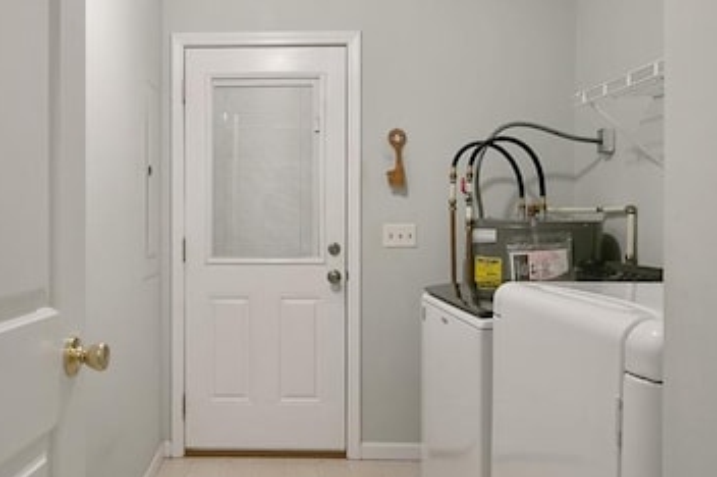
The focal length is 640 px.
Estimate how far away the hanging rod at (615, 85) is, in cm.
228.1
